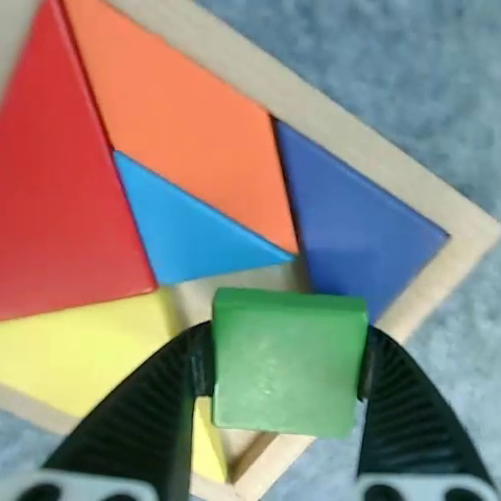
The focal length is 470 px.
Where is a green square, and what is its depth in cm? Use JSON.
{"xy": [289, 360], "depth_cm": 11.0}
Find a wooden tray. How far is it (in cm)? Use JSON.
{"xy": [454, 235], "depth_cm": 11.5}
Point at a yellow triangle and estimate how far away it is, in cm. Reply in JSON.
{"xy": [67, 356], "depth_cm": 12.8}
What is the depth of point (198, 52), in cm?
10.0
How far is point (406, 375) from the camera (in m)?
0.10
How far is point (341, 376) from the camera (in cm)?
11.1
